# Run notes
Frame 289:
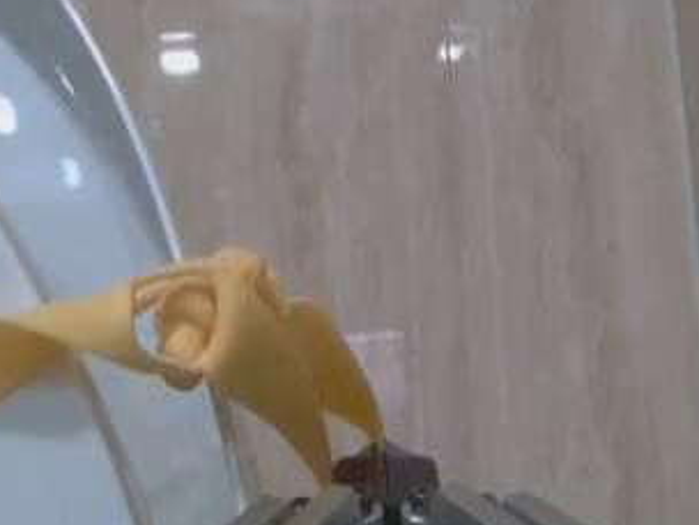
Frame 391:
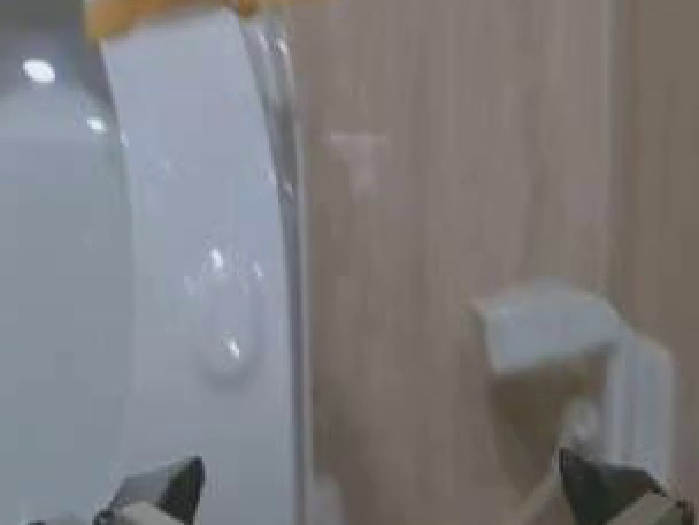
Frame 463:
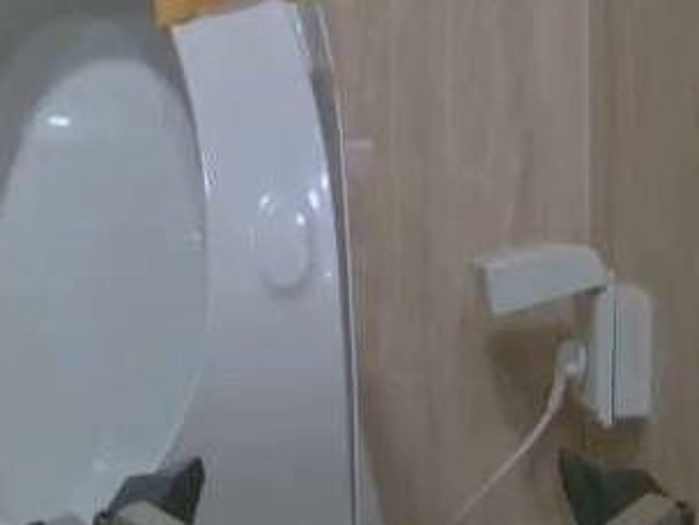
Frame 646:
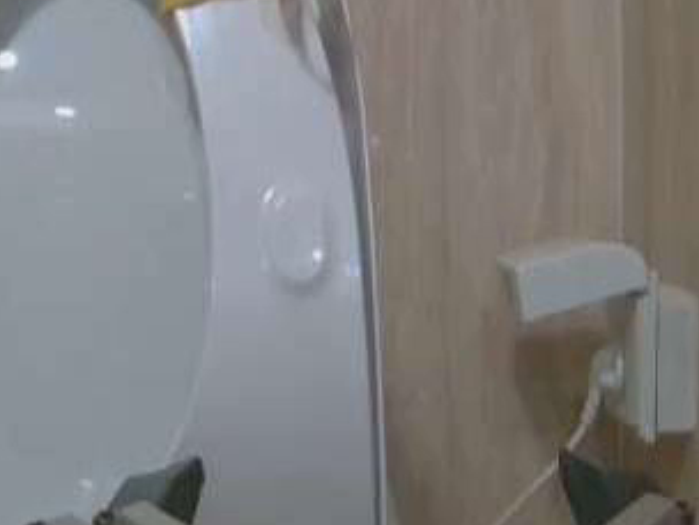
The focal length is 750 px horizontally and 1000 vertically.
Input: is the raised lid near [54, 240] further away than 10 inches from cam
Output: yep
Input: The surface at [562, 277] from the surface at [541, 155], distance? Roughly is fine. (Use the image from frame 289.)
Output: around 3 inches
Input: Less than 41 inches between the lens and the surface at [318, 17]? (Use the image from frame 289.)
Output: yep
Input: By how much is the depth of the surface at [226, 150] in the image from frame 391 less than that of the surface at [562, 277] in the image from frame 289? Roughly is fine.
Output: 10 inches
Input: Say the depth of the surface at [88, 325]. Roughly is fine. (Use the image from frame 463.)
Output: around 20 inches
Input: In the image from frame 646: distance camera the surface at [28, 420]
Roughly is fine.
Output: around 18 inches
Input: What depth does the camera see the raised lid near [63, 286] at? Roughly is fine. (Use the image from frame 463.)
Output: around 20 inches
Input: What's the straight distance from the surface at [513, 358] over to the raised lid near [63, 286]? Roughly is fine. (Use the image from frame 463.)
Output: around 18 inches
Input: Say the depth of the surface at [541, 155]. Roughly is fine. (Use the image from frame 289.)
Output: around 26 inches
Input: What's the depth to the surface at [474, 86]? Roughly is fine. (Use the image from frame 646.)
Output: around 28 inches
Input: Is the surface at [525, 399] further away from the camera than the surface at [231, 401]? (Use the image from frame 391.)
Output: yep
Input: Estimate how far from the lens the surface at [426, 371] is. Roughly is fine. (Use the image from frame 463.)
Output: around 30 inches
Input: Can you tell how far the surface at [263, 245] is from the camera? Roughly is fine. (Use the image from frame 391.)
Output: around 15 inches
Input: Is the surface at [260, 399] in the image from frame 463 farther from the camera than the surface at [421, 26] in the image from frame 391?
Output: nope
